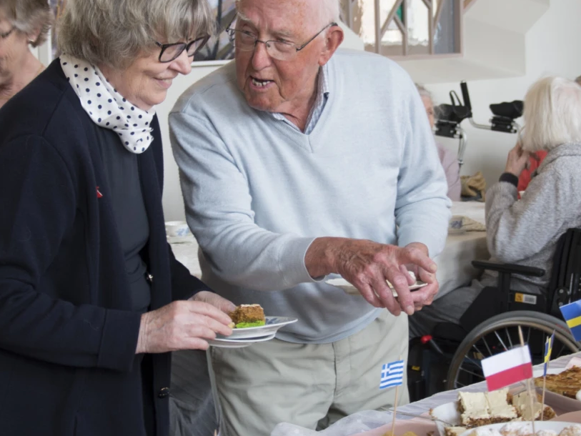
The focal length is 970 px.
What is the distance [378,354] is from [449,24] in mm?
6421

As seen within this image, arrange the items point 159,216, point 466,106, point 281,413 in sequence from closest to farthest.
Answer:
1. point 159,216
2. point 281,413
3. point 466,106

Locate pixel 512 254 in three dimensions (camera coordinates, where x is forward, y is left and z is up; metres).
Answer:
(3.63, -0.81, -0.14)

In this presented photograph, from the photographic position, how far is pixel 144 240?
5.39ft

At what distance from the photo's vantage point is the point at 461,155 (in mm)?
6903

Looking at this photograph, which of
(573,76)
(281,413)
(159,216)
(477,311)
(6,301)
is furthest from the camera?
(573,76)

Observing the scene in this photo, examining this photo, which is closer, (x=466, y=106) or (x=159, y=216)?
(x=159, y=216)

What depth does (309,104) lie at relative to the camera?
6.59 ft

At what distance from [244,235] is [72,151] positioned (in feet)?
1.63

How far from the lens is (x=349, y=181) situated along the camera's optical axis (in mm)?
1998

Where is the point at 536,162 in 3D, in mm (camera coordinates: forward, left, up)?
(4753, -1177, 266)

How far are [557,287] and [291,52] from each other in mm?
2031

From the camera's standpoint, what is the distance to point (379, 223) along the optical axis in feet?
6.73

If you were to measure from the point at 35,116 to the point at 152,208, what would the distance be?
0.99ft

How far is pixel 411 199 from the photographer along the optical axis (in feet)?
6.95

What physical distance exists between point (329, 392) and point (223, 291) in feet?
1.00

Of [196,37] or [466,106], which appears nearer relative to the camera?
[196,37]

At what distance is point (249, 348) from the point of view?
2.00 meters

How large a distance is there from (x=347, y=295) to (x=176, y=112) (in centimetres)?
52

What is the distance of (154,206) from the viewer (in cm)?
164

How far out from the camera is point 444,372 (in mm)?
3949

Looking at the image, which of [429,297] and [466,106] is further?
[466,106]

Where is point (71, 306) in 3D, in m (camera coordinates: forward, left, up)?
(1.41, 0.32, -0.13)
